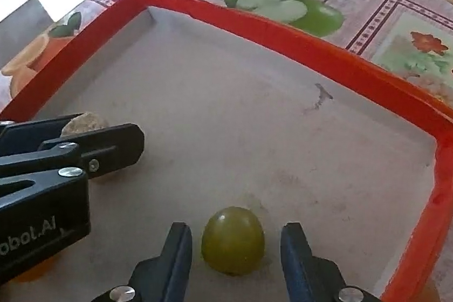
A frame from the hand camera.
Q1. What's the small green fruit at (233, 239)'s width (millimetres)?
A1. roughly 23 mm

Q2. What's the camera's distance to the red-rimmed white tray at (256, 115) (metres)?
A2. roughly 0.160 m

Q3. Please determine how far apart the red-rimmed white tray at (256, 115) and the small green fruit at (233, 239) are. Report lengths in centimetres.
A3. roughly 6.7 cm

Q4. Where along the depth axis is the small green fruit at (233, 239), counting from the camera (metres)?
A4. roughly 0.115 m

